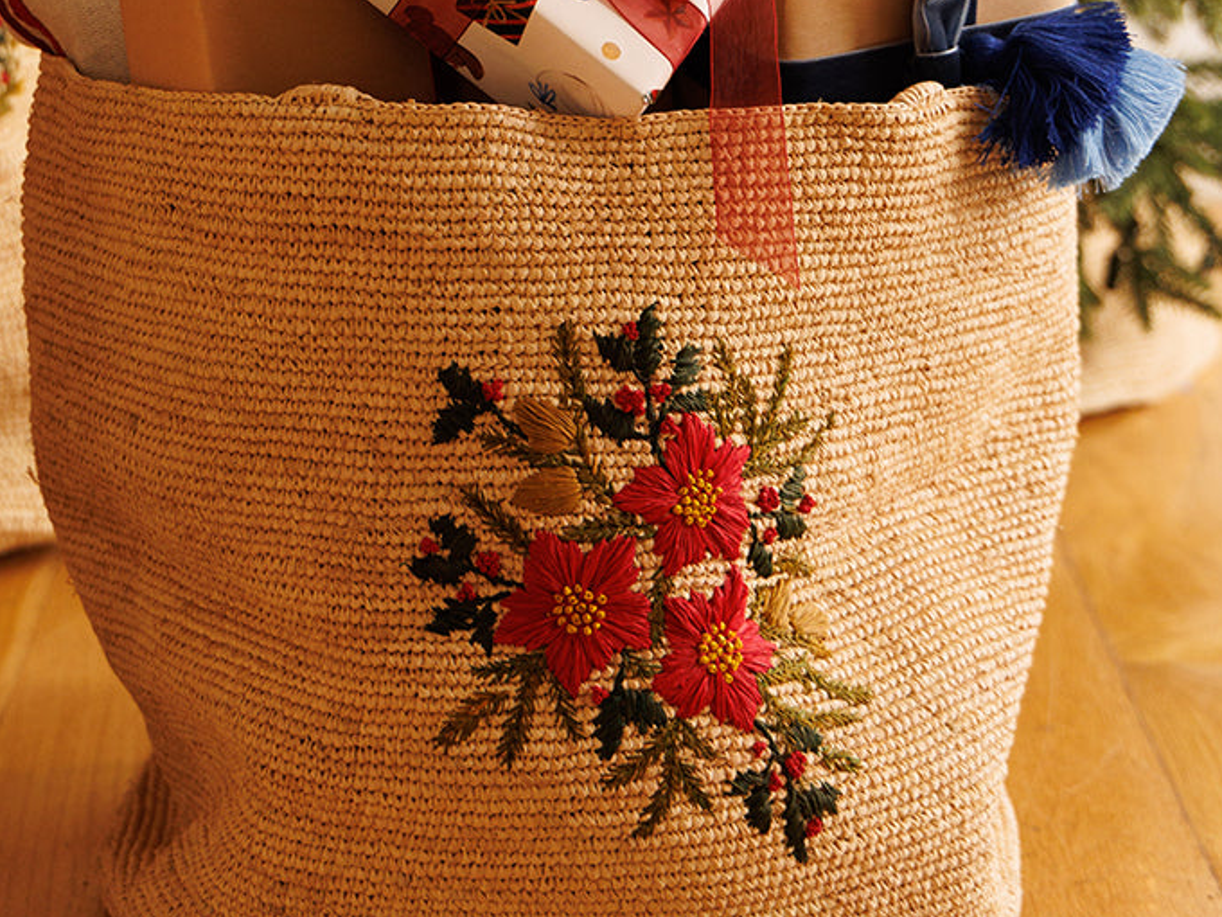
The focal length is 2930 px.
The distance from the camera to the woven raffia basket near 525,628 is 1181 millimetres.
